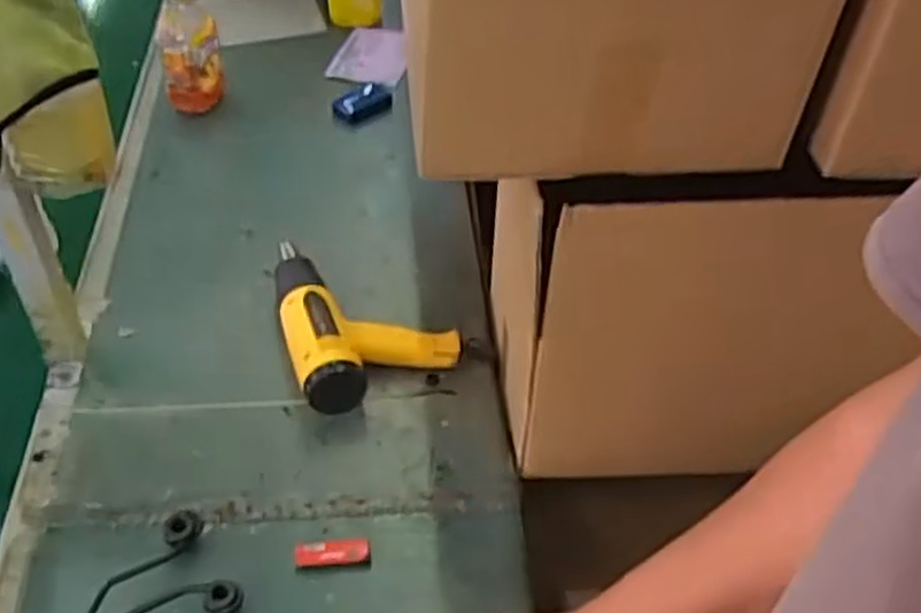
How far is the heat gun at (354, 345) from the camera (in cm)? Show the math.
Endpoints: (274, 272), (454, 368)
True span ≈ 24.6 cm
Span in pixels = √((454 − 274)² + (368 − 272)²) = 204 px
Focal length ≈ 880 px
Depth = focal length × true span ÷ span in pixels = 880 × 24.6 ÷ 204 = 106.1 cm
